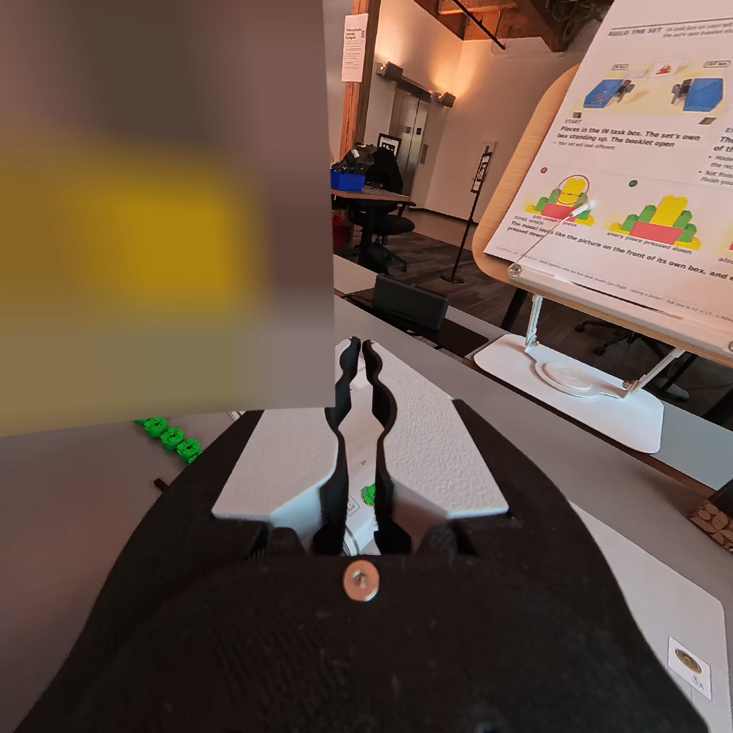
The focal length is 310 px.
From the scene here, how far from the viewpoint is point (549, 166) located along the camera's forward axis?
0.342 meters

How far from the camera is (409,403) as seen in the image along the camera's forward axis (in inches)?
3.69

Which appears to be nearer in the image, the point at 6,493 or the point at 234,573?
the point at 234,573

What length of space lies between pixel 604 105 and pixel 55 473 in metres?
0.582

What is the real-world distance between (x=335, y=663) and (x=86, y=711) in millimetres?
31

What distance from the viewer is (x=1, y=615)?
6.14 inches

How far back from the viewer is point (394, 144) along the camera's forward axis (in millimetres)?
3340

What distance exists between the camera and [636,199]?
0.297 meters

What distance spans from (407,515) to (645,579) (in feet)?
0.889

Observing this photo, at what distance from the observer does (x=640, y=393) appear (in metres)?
0.433

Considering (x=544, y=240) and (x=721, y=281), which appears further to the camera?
(x=544, y=240)

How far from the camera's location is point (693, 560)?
23.9 cm

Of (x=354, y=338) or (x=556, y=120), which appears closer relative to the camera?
(x=354, y=338)

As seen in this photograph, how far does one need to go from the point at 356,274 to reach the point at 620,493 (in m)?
0.581

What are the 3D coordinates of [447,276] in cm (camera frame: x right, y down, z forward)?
(87.0, -96.9, 329.9)

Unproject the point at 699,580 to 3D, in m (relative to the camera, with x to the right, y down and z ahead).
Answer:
(0.245, 0.158, 0.227)

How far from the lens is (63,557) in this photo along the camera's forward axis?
18.0 centimetres
